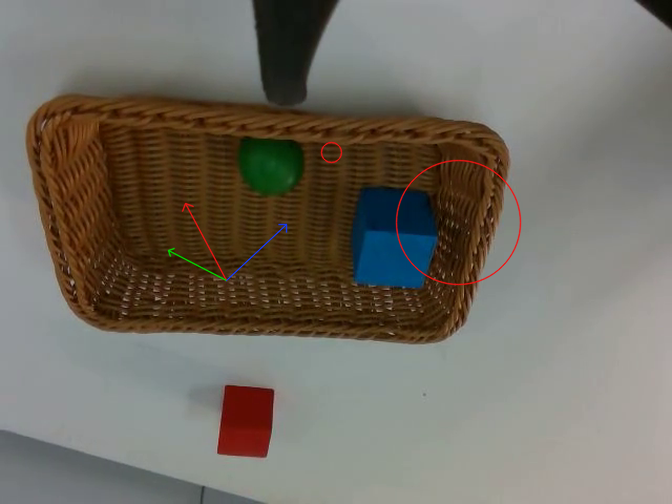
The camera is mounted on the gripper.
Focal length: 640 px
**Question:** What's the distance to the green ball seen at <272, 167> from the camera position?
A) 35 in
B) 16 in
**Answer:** B) 16 in

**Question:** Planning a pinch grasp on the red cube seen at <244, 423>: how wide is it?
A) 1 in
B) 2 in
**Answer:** B) 2 in

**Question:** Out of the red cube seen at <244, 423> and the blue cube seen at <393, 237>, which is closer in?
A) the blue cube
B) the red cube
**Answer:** A) the blue cube

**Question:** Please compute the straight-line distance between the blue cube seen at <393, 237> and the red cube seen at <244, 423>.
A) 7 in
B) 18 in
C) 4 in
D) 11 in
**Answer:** D) 11 in

